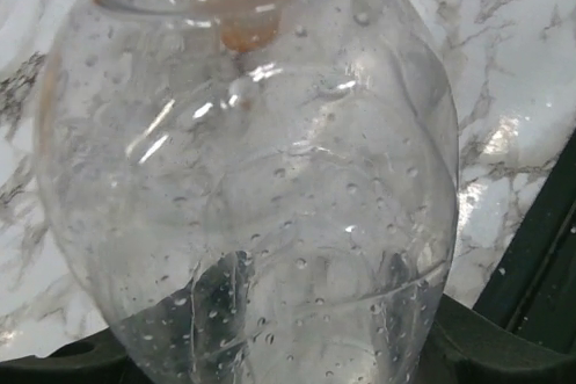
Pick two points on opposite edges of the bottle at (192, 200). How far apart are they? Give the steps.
True size ~ 31.0 cm
Opposite edges: (43, 200), (456, 200)
Size in the image = 456 - 43 = 413 px
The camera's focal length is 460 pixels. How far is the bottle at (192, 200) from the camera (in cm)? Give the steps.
Depth = focal length * true size / size in the image = 460 * 31.0 / 413 = 34.5 cm
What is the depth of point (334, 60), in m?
0.362
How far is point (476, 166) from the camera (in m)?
0.359
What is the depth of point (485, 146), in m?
0.362
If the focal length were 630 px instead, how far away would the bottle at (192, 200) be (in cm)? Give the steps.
Depth = focal length * true size / size in the image = 630 * 31.0 / 413 = 47.3 cm
